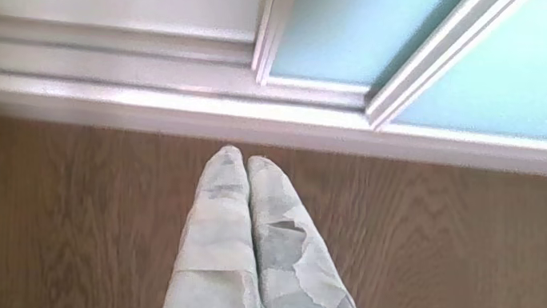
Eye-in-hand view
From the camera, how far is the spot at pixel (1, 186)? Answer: It's roughly 61.5 centimeters from the lens.
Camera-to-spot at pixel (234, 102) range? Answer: I'd say 62.5 centimeters.
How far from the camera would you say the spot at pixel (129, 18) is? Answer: Around 62.0 centimeters.
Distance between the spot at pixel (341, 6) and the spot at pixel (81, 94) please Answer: approx 31.7 centimeters
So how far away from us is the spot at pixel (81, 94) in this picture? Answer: The spot at pixel (81, 94) sits about 59.4 centimeters away.
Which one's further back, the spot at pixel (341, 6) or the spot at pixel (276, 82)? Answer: the spot at pixel (276, 82)
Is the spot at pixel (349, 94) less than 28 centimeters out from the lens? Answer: no
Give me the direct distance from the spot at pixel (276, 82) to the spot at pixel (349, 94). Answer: It comes to 8.9 centimeters.
